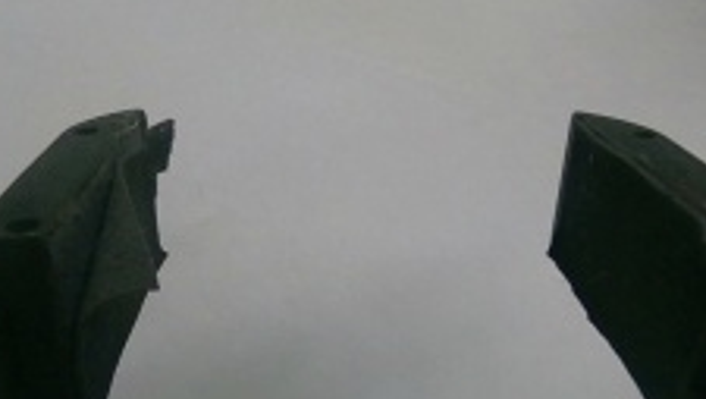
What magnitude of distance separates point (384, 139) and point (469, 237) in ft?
0.120

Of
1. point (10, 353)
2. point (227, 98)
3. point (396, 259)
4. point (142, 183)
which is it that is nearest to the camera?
point (10, 353)

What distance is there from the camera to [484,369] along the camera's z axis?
0.488 feet

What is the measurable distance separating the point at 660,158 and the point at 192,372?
0.092 m

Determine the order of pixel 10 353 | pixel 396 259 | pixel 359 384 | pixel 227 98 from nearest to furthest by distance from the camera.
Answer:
pixel 10 353 < pixel 359 384 < pixel 396 259 < pixel 227 98

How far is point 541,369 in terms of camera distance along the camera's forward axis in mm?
152

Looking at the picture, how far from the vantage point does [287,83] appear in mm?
194

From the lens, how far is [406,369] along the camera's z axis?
144mm

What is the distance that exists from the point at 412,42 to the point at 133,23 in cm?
8.6

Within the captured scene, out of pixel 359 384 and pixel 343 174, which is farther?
pixel 343 174

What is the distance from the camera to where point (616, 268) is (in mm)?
96

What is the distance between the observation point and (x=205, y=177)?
6.50 inches

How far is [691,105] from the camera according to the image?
0.231 meters

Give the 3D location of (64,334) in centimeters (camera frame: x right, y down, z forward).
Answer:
(-3.3, 1.6, 7.7)

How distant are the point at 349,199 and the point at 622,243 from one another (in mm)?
86

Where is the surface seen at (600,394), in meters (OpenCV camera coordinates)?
(0.054, 0.043, 0.151)

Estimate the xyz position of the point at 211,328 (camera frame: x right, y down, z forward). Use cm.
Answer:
(-2.9, 2.7, 14.0)

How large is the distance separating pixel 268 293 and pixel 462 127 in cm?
8.2

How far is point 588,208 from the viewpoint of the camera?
0.102m

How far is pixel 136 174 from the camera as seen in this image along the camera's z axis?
0.324 feet

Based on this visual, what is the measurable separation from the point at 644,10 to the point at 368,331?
0.189 m

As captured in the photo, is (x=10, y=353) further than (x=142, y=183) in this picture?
No

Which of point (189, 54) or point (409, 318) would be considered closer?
point (409, 318)
